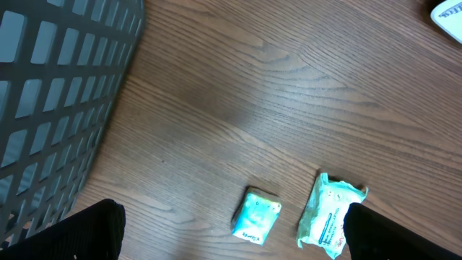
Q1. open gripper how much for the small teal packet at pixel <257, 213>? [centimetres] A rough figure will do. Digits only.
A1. 5

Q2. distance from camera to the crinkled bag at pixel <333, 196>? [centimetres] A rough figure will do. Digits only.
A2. 34

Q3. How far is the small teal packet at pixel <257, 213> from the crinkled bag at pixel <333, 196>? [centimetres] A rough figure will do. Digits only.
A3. 11

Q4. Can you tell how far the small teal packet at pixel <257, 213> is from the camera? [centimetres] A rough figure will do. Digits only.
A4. 34

